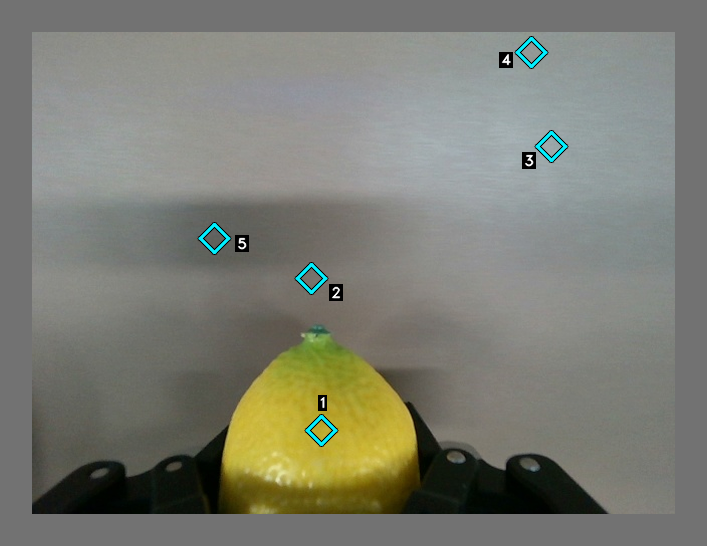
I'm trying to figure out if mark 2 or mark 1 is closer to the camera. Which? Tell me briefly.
That would be mark 1.
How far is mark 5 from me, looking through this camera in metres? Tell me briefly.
The depth is 0.177 meters.
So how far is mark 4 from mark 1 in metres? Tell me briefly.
Roughly 0.164 meters in a straight line.
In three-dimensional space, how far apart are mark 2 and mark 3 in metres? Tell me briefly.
I get 0.119 meters.
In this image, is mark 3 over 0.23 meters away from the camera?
no
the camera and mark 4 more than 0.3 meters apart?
no
